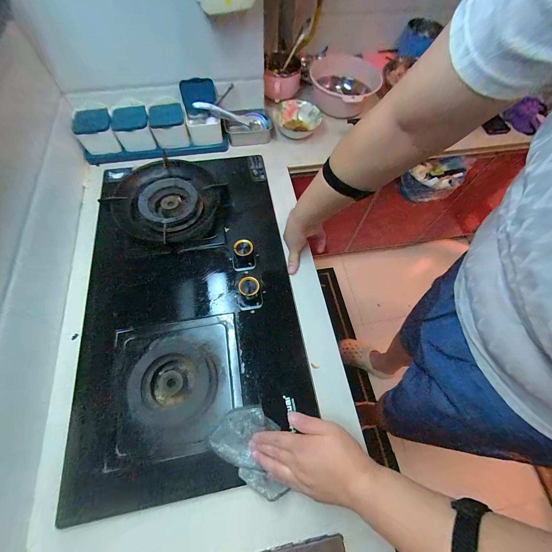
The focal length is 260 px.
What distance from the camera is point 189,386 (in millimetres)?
474

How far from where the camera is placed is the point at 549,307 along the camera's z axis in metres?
0.213

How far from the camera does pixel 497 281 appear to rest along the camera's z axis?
0.353 m

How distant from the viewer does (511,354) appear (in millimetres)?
347

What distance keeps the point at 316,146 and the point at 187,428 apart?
878 mm

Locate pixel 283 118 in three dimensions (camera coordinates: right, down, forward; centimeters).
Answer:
(2.6, -52.1, 84.9)

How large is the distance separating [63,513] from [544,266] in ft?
2.273

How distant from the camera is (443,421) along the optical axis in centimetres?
57.9

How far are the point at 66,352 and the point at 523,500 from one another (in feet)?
6.219

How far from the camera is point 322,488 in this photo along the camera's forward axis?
1.147 ft

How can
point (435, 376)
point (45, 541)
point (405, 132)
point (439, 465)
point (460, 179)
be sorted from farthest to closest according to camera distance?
1. point (439, 465)
2. point (460, 179)
3. point (435, 376)
4. point (45, 541)
5. point (405, 132)

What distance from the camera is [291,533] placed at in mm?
412

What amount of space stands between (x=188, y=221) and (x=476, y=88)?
550 mm

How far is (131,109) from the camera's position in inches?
29.26

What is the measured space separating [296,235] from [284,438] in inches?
14.87

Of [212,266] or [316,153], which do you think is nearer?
[212,266]

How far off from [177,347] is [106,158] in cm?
64.1

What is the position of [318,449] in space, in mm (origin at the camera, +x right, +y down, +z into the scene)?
(61, 247, 364)

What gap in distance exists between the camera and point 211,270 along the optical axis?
580 mm

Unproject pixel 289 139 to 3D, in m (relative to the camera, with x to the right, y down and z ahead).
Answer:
(0.042, -0.439, 0.822)

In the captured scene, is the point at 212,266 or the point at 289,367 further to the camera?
the point at 212,266

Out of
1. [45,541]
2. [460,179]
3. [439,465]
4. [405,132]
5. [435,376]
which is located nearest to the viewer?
[405,132]
